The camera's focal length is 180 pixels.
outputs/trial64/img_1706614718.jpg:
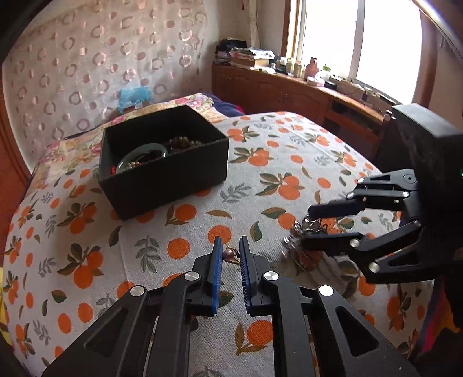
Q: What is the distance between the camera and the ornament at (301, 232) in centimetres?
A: 15.3 cm
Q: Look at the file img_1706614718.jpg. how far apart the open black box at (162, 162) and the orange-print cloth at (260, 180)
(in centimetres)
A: 11.9 cm
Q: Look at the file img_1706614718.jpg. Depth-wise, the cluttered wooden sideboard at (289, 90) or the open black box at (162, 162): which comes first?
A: The open black box
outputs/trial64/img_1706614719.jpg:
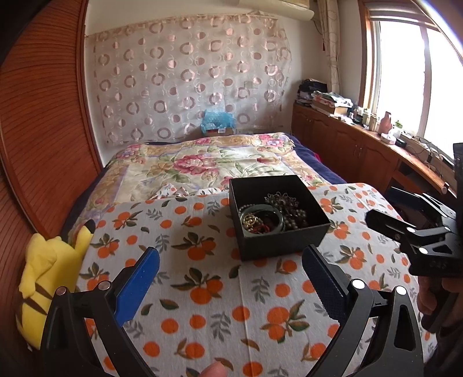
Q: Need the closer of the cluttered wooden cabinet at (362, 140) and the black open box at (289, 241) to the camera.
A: The black open box
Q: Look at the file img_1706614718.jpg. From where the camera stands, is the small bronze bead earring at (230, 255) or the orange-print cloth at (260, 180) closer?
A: The small bronze bead earring
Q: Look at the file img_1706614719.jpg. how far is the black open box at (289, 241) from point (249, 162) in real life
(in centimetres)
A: 90.1 cm
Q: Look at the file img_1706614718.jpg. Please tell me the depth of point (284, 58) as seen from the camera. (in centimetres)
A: 136.5 cm
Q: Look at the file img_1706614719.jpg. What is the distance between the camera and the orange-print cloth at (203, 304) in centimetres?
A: 18.9 cm
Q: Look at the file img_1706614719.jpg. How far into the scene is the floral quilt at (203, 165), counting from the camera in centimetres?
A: 105.3 cm
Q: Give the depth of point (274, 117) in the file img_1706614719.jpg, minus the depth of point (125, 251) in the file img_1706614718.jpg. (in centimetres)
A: 188.1 cm
